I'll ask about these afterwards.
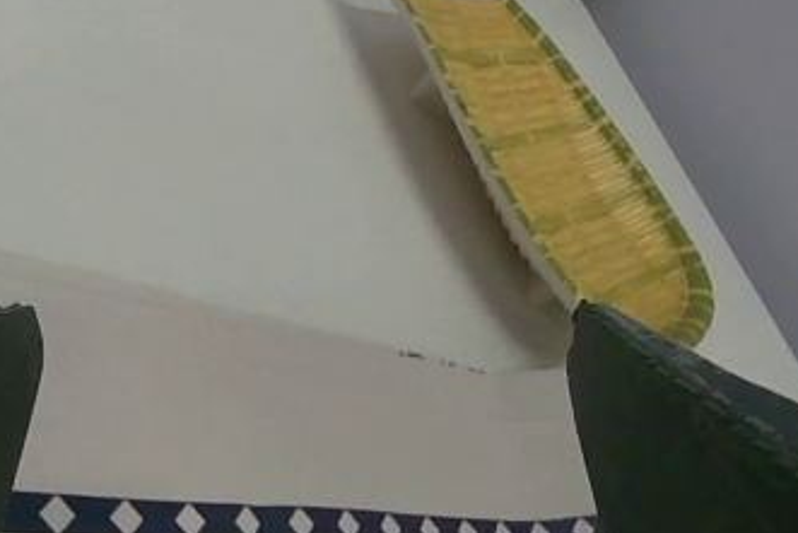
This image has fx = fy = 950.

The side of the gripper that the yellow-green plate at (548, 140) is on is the right.
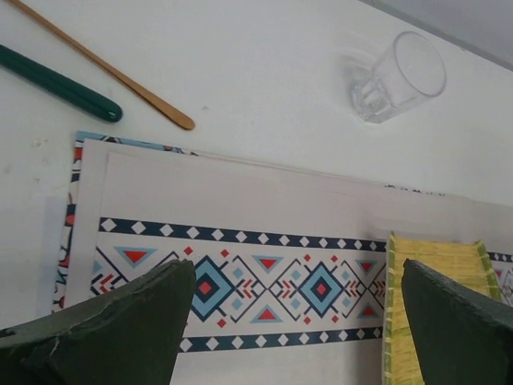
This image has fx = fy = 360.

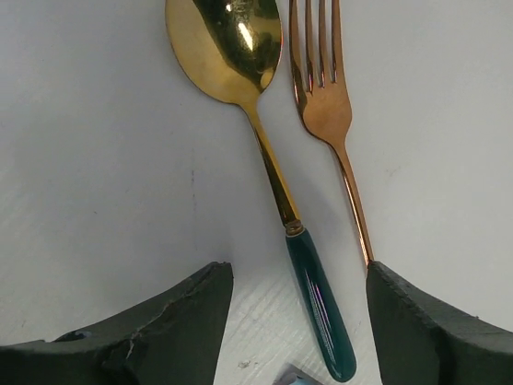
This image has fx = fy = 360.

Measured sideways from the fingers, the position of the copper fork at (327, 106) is 1.3 cm to the right.
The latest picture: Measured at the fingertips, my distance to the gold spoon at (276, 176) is 3.8 cm.
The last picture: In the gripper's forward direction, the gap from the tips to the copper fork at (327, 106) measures 5.2 cm.
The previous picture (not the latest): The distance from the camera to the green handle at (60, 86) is 23.3 cm.
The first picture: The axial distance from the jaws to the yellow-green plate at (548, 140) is 26.2 cm.
